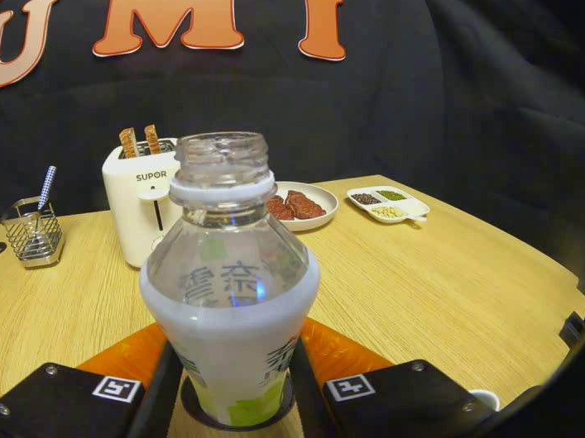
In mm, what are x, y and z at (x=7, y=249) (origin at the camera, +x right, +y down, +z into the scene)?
(-494, 78, 276)

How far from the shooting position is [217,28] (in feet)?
1.40

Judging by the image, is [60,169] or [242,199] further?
[60,169]

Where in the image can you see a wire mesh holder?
(32, 233)

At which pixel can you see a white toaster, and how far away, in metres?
[138,214], 0.260 metres

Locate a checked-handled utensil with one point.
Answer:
[45, 187]

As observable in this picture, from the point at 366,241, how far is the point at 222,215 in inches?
14.56

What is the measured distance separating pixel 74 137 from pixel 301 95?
53.2 centimetres

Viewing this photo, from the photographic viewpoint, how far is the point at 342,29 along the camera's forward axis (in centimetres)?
55.9

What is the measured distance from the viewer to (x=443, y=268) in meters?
0.36

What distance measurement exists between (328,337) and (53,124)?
24.49 inches

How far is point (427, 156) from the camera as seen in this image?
0.92 metres

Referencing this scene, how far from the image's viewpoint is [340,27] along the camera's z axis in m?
0.55

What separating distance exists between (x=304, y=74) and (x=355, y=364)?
0.67 meters

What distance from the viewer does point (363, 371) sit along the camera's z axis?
0.09 metres

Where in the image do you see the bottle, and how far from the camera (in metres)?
(229, 284), 0.075 metres

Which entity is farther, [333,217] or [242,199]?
[333,217]

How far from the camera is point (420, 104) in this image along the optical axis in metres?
0.80

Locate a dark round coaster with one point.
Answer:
[192,402]

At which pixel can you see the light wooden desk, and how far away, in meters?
(444, 293), 0.313 meters

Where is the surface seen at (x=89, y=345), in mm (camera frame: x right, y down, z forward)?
(-195, 156, 190)

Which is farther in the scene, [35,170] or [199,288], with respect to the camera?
[35,170]

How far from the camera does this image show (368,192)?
0.59 meters
